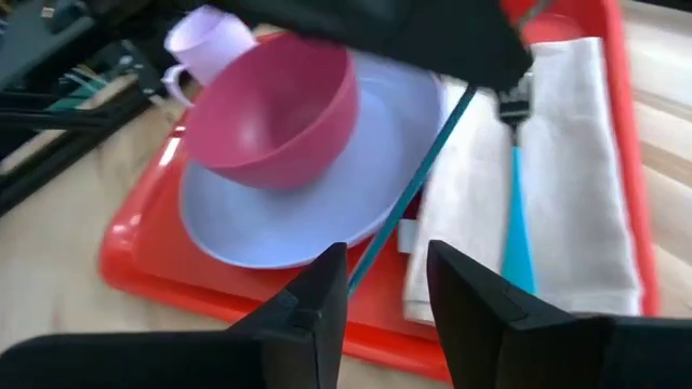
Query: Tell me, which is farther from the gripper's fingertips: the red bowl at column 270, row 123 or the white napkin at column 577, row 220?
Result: The red bowl
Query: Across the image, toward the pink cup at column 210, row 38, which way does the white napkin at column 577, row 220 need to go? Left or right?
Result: Left
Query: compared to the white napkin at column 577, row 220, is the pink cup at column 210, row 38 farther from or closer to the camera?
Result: Farther
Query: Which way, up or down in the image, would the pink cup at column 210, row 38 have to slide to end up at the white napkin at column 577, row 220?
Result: Down
